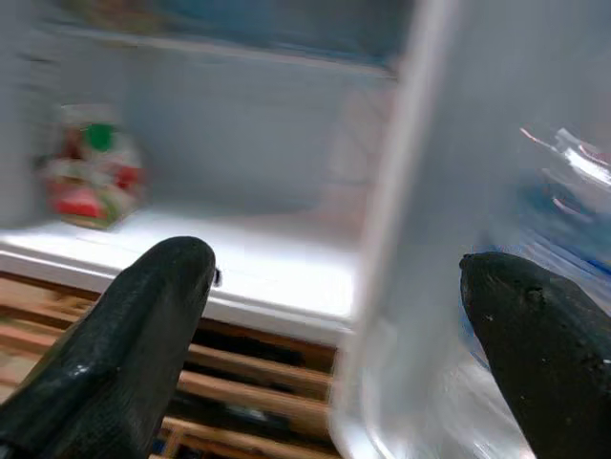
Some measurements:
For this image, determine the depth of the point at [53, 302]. 347 millimeters
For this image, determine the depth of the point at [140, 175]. 416 millimeters
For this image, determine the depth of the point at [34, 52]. 345 millimeters
